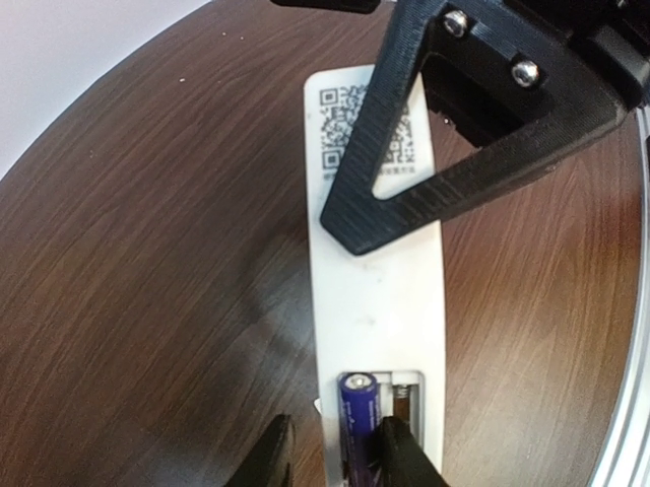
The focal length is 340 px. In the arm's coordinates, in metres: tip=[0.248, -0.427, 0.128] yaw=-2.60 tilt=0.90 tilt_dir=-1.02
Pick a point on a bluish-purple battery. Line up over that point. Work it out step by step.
Bluish-purple battery: at (360, 427)
Spot straight below the gripper: (337, 431)
Gap right in the picture ≈ 0.007 m
Gap up in the picture ≈ 0.002 m
Picture right, in the arm's axes = (cos(yaw), sin(yaw)) = (cos(-2.60), sin(-2.60)) = (-0.857, -0.516)
Picture up, in the arm's axes = (-sin(yaw), cos(yaw)) = (0.516, -0.857)
Move = gap right * picture right + gap up * picture up = 0.007 * (-0.857, -0.516) + 0.002 * (0.516, -0.857) = (-0.005, -0.005) m
Goal = tip + move = (0.248, -0.427) + (-0.005, -0.005) = (0.243, -0.432) m
Length of the move = sqrt((-0.005)^2 + (-0.005)^2) = 0.007 m
Lined up to begin with (within 0.02 m)? 0.007 < 0.02, so yes
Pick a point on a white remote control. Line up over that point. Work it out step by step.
White remote control: at (381, 304)
Spot straight below the gripper: (337, 431)
Gap right in the picture ≈ 0.012 m
Gap up in the picture ≈ 0.033 m
Picture right, in the arm's axes = (cos(yaw), sin(yaw)) = (cos(-2.60), sin(-2.60)) = (-0.857, -0.516)
Picture up, in the arm's axes = (-sin(yaw), cos(yaw)) = (0.516, -0.857)
Move = gap right * picture right + gap up * picture up = 0.012 * (-0.857, -0.516) + 0.033 * (0.516, -0.857) = (0.007, -0.034) m
Goal = tip + move = (0.248, -0.427) + (0.007, -0.034) = (0.255, -0.461) m
Length of the move = sqrt(0.007^2 + (-0.034)^2) = 0.035 m
Lined up to begin with (within 0.02 m)? 0.035 >= 0.02, so no
